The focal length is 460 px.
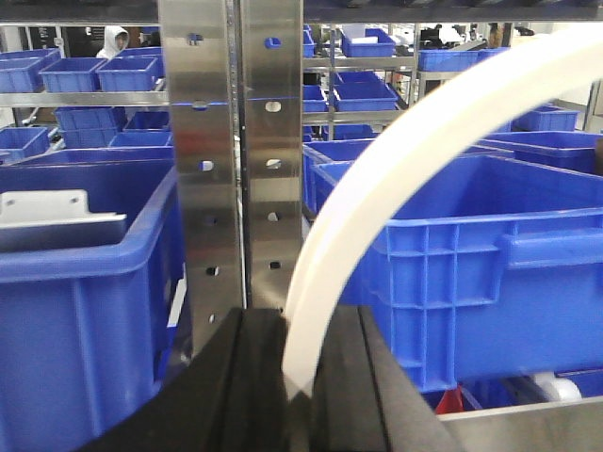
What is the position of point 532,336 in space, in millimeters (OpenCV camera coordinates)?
(220, 118, 431)

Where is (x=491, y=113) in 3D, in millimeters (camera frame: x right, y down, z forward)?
(36, -17, 84)

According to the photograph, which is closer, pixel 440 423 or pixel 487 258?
pixel 440 423

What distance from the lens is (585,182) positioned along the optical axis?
1.913ft

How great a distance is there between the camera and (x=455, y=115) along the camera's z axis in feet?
0.271

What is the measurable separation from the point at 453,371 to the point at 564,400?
0.102m

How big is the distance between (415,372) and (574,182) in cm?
35.9

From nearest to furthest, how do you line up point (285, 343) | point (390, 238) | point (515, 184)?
point (285, 343) → point (390, 238) → point (515, 184)

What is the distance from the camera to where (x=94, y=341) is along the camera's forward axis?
323mm

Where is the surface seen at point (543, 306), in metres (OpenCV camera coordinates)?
(0.226, 0.089, 0.425)

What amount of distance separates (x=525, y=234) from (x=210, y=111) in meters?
0.283

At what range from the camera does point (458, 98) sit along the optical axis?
0.084 m

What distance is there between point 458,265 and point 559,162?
22.56 inches

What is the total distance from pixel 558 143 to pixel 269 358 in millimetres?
1101

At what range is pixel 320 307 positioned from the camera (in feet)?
0.299

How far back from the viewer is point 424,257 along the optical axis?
15.61 inches

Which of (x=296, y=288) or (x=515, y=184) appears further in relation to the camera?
(x=515, y=184)

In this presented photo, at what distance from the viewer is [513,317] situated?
0.426 meters

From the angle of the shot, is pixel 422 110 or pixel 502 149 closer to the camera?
pixel 422 110

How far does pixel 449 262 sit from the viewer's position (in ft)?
1.314

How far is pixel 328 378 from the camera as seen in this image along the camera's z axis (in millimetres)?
84

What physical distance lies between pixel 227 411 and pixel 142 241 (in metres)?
0.262

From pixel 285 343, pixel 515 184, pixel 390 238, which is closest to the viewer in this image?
pixel 285 343
